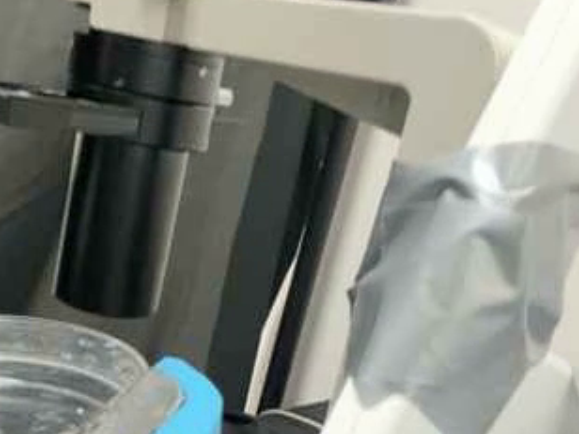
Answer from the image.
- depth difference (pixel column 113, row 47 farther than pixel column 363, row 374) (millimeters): 91
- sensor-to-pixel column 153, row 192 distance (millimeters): 315
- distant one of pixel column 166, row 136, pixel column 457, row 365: pixel column 166, row 136
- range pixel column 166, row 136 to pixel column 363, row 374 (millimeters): 137
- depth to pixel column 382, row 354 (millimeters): 205
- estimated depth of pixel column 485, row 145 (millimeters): 209
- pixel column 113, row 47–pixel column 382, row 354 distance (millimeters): 155
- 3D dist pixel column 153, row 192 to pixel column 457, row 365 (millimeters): 148
